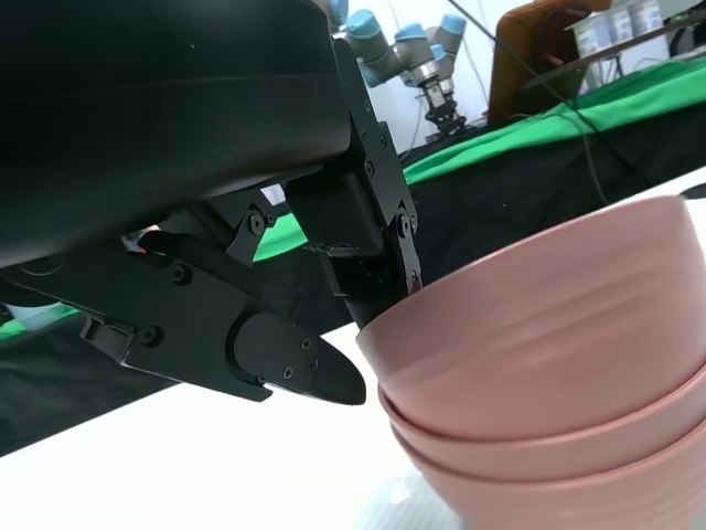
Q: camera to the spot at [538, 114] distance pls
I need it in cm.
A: 104.1
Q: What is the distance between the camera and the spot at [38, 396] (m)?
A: 0.688
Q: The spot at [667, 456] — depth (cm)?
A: 10.4
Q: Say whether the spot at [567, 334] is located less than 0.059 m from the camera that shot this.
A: nope
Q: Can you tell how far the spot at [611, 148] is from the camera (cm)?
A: 75.3
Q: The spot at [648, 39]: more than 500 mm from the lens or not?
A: yep
